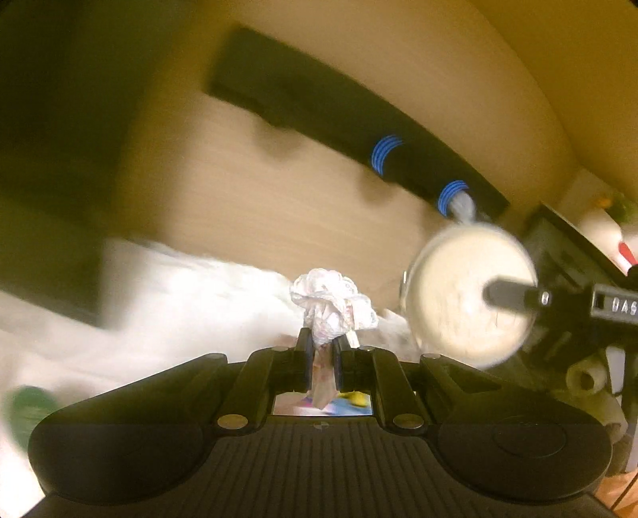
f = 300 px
What's the distance to the point at [259, 301] from the camera position? Don't use digits. Answer: forty-one centimetres
How far back from the point at [219, 76] is the point at [440, 197] along the optical axis? Don't use digits. Answer: fourteen centimetres
From the camera's point of view, is the point at [374, 485] or the point at [227, 190] farther away? Answer: the point at [227, 190]
Distance of the point at [440, 197] relative to the point at [227, 190]? Don't use digits. Answer: twenty-nine centimetres
What distance is the point at [461, 57] from the camera at? Don't use digits. Answer: thirty centimetres
